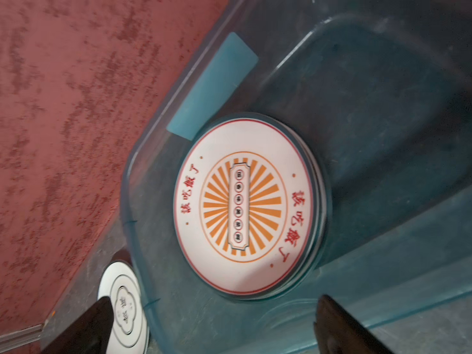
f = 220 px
measured fingertip distance to the top orange-sunburst white plate located at (244, 210)	0.147m
